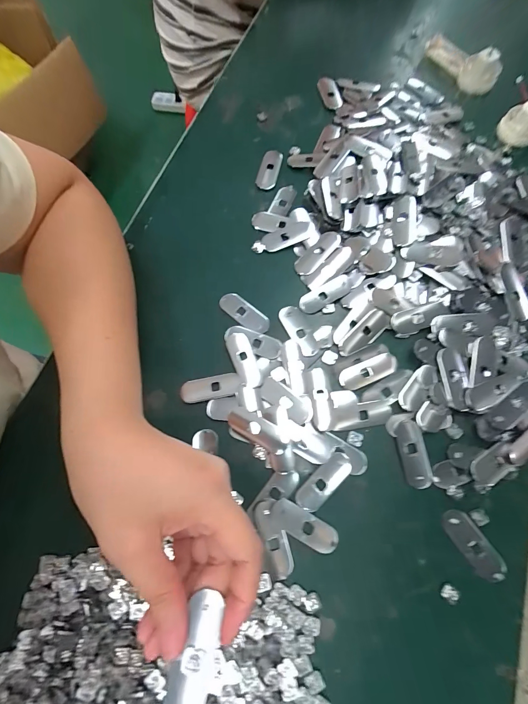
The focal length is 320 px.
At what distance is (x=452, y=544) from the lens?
22.1cm

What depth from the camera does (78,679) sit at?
188 mm

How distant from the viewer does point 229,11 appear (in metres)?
0.570

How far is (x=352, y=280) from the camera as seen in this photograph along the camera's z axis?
289 mm

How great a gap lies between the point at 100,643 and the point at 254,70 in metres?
0.590

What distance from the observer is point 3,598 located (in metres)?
0.250

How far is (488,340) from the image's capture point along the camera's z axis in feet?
0.862

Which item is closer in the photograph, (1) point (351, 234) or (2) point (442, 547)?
(2) point (442, 547)

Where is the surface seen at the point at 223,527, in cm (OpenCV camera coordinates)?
(-1.9, 8.6, 15.1)

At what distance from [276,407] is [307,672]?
170 mm

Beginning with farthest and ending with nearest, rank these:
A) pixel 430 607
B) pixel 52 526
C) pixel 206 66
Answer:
pixel 206 66 → pixel 52 526 → pixel 430 607

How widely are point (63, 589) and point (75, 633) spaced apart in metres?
0.027

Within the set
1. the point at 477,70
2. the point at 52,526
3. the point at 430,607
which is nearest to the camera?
the point at 430,607

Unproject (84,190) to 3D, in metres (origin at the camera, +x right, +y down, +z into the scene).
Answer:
(-0.142, -0.127, 0.256)

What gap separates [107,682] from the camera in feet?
0.624

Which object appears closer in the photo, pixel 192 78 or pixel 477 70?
pixel 477 70

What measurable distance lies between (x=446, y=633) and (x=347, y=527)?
8.7cm

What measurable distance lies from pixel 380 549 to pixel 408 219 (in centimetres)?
27.0

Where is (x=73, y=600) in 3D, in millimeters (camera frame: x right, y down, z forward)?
(-127, 167, 207)

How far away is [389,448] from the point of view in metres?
0.244

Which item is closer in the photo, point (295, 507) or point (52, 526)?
point (295, 507)

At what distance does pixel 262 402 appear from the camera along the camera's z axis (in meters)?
0.253

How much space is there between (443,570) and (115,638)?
0.224 m
